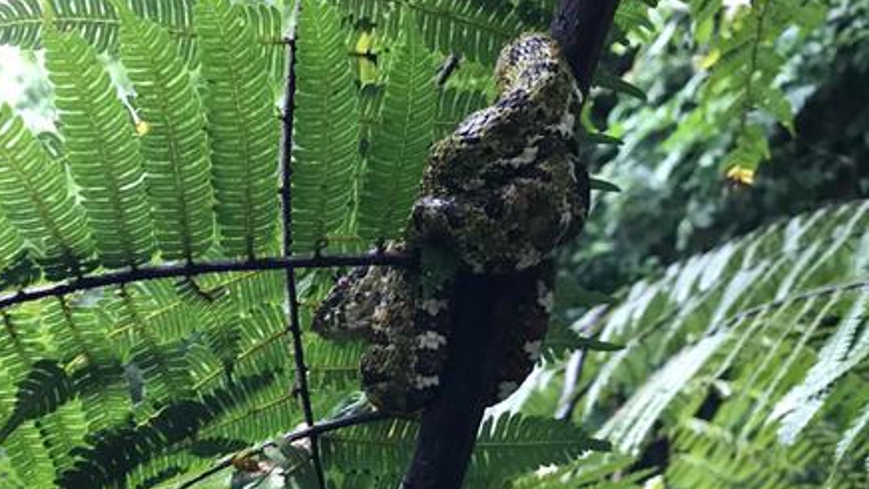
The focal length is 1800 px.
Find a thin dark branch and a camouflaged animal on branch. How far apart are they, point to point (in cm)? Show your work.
Thin dark branch: pixel (311, 416), depth ≈ 71.8 cm
Camouflaged animal on branch: pixel (473, 230), depth ≈ 62.4 cm
Difference across the image ≈ 8.1 cm
Depth difference = 71.8 - 62.4 = 9.4 cm
Distance = √(difference across the image² + depth difference²) = √(8.1² + 9.4²) = 12.4 cm
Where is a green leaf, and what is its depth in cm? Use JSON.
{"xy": [100, 150], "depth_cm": 65.6}
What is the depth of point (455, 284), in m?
0.640
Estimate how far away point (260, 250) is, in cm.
68.0
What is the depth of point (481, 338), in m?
0.631
